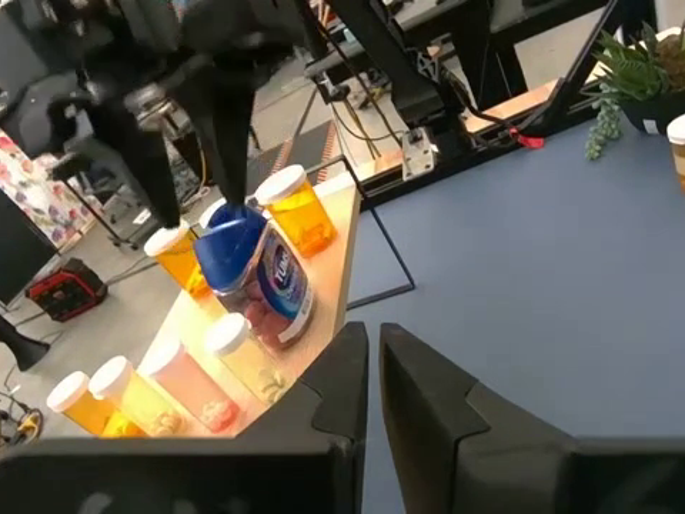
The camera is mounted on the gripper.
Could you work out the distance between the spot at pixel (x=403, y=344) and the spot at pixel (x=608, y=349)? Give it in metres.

about 0.34 metres

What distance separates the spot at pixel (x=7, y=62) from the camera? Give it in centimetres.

about 21 centimetres

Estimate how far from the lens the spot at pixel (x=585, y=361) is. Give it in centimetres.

about 36 centimetres

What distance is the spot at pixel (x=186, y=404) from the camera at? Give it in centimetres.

about 27 centimetres

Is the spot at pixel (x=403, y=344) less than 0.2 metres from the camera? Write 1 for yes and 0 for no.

1

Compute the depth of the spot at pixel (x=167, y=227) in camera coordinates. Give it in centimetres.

about 30 centimetres

